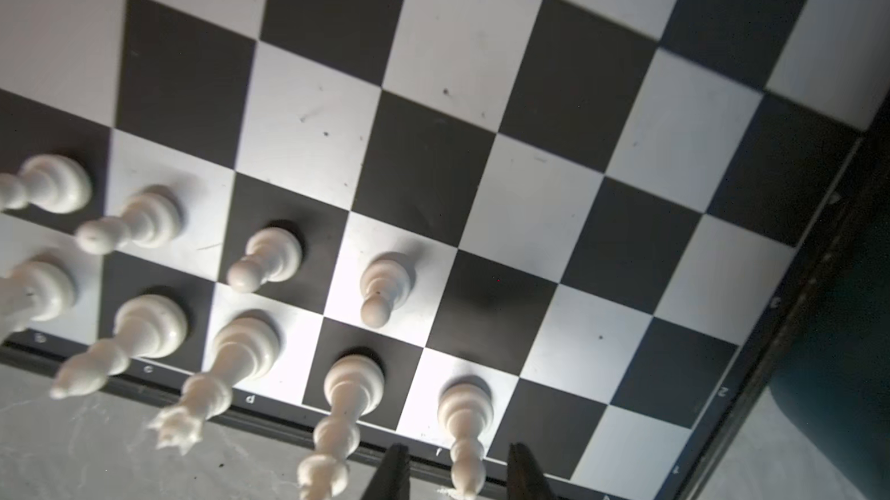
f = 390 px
From the tips of the fingers, how far forward along the approach axis is the white bishop near 464,411? Roughly 1.2 inches
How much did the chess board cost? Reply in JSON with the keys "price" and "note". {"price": null, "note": "The photo doesn't show what the chess board cost, so I can't tell."}
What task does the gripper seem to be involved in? It seems to be picking up or placing a white chess piece on the board.
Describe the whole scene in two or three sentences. A black-and-white checkered board with a dark border lies on a grey surface, seen from above at an angle. White chess pieces stand on the left and lower part of the board, while the rest of the visible squares are empty. Two dark gripper tips show at the bottom edge, and a dark rounded object is at the right.
